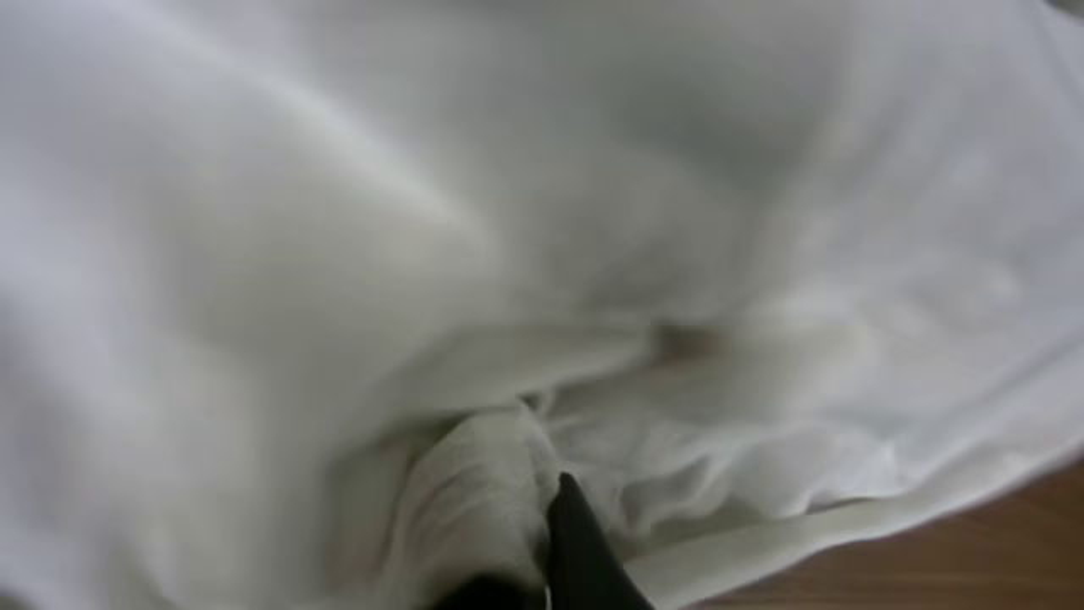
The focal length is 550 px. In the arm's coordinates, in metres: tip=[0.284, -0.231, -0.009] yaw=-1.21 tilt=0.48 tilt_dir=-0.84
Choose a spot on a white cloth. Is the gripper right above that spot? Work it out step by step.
White cloth: pixel (695, 219)
Going straight down, the gripper lands at: (520, 477)
Error right in the image ≈ 0.044 m
Error up in the image ≈ 0.044 m
Image right, in the arm's axes = (cos(yaw), sin(yaw)) = (cos(-1.21), sin(-1.21)) = (0.353, -0.936)
Image up, in the arm's axes = (-sin(yaw), cos(yaw)) = (0.936, 0.353)
Move = error right × image right + error up × image up = 0.044 × (0.353, -0.936) + 0.044 × (0.936, 0.353) = (0.057, -0.026) m
Goal = tip + move = (0.284, -0.231) + (0.057, -0.026) = (0.341, -0.257) m
Length of the move = √(0.057² + (-0.026)²) = 0.063 m
Lined up (within 0.02 m)? 0.063 ≥ 0.02, so no
